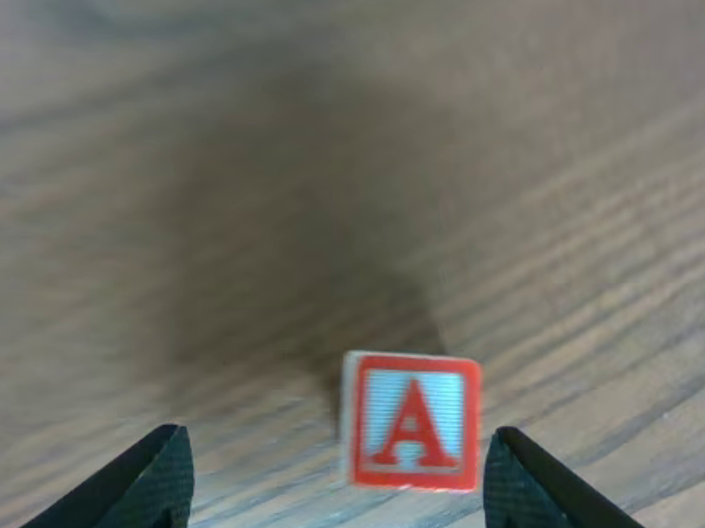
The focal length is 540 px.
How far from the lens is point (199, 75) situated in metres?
0.163

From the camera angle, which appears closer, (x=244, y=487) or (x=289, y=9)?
(x=244, y=487)

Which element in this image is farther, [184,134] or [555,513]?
[184,134]

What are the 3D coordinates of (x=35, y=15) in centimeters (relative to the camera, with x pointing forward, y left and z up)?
(16.1, 9.7, 7.6)

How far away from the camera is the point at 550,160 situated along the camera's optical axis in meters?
0.168

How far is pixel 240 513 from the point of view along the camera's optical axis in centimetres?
14.6

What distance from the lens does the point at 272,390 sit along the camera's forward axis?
0.152 meters

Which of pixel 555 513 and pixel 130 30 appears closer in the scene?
pixel 555 513

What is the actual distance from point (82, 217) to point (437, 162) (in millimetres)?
106

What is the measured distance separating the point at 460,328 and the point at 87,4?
0.151 m

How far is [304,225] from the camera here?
15.9 cm

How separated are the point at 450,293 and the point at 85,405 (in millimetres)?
108

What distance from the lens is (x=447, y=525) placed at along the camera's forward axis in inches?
5.91

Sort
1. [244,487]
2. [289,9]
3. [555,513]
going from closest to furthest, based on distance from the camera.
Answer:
1. [555,513]
2. [244,487]
3. [289,9]

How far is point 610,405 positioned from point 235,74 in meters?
0.148

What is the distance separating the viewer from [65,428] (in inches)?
5.74

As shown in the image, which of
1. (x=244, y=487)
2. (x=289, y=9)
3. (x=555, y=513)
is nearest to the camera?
(x=555, y=513)

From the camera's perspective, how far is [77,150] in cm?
15.7

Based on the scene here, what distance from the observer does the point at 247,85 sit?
163 millimetres

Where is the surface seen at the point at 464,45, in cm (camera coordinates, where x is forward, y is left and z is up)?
(17.1, -3.5, 6.9)

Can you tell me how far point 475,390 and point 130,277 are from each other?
3.90 inches

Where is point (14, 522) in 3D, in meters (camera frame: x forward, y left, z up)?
(0.141, 0.091, -0.070)

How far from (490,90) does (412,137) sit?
0.097 ft
